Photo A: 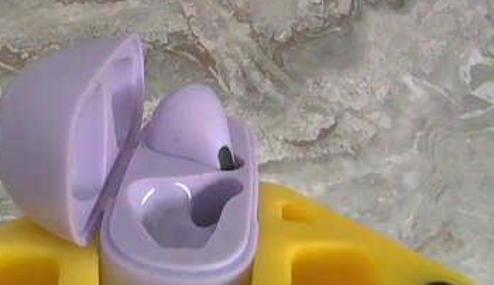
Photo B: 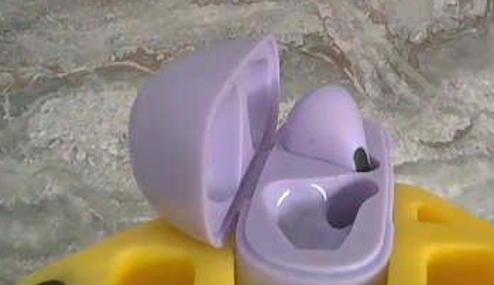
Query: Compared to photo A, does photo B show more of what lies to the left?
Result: Yes.
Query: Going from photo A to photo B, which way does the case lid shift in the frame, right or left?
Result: Right.
